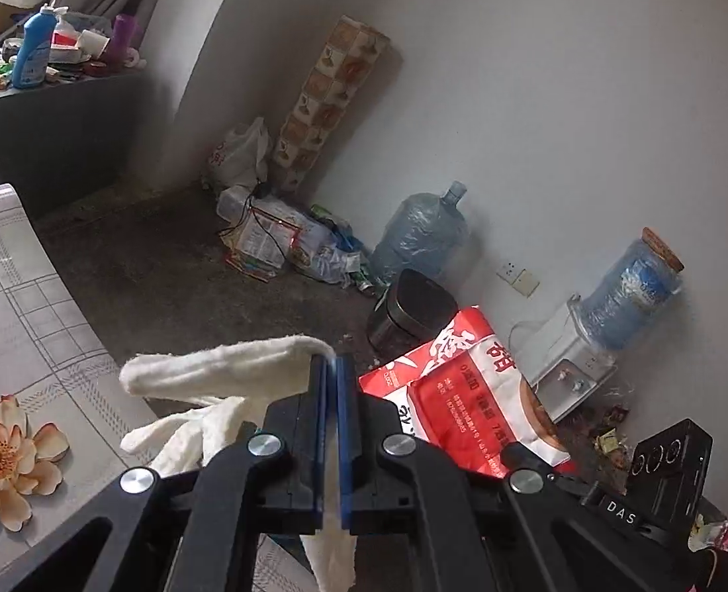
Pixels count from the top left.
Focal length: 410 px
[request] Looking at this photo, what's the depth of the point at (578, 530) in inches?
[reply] 2 in
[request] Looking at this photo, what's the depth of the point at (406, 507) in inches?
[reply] 3 in
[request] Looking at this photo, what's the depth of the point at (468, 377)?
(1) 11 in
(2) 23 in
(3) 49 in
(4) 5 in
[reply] (1) 11 in
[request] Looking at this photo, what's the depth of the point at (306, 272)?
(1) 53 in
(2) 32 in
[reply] (1) 53 in
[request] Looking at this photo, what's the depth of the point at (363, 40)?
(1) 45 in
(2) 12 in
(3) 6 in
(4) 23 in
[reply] (1) 45 in
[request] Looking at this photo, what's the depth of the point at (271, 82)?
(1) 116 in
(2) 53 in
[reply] (2) 53 in
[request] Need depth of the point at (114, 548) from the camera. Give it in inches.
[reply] 2 in
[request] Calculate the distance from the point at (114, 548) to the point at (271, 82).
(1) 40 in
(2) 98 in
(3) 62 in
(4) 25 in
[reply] (3) 62 in
